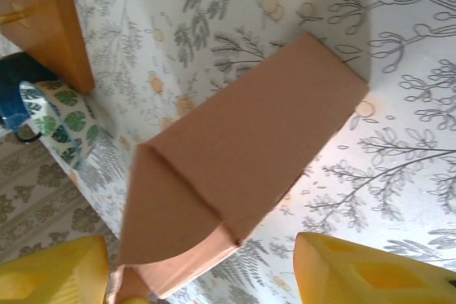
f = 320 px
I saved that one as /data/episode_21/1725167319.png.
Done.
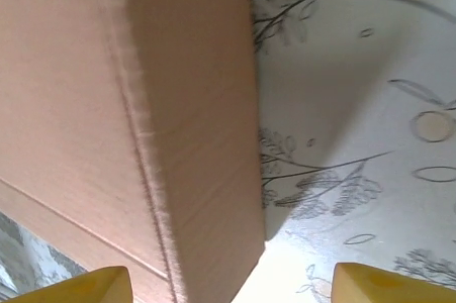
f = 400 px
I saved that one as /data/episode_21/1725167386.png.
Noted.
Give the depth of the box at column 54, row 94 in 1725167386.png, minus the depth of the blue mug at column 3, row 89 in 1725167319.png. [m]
-0.290m
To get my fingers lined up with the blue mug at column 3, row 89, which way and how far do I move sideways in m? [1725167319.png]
0.234m left
